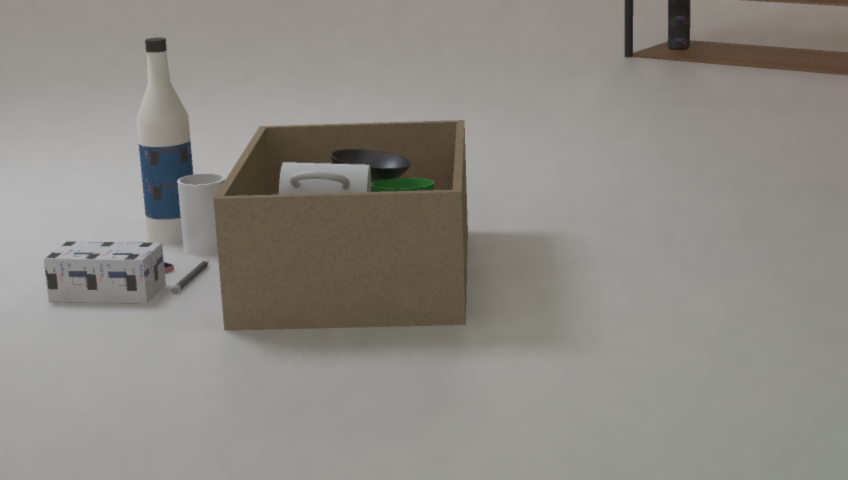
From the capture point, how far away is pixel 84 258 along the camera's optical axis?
1.968 meters

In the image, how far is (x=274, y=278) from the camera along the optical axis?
1.839m

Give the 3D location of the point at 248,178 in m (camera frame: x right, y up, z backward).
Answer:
(-0.236, 0.083, -2.012)

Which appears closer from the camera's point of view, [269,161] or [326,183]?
[326,183]

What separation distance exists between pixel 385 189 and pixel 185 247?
37.6cm

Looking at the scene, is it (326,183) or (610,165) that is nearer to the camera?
(326,183)

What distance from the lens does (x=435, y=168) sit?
219.2 centimetres

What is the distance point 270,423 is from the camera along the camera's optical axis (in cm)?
158.3

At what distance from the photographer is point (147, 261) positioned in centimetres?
196.9

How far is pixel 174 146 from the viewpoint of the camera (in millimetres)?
2183

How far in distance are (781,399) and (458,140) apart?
0.649 metres

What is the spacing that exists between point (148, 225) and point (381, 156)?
382 millimetres

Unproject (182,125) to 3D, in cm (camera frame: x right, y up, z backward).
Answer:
(-35.2, 16.7, -218.7)

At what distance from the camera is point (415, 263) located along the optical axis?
1827mm

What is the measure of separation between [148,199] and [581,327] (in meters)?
0.732

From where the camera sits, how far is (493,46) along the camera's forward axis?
378.2 cm

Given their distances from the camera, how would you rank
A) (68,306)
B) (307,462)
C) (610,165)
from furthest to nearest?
(610,165), (68,306), (307,462)
